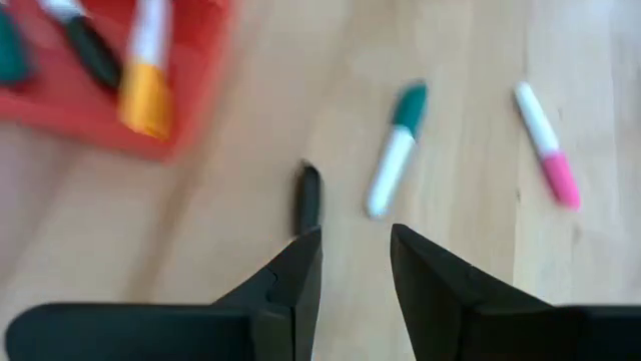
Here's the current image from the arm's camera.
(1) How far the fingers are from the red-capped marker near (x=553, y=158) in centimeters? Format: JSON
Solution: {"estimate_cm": 18.3}
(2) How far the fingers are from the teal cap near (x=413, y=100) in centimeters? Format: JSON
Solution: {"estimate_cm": 11.3}
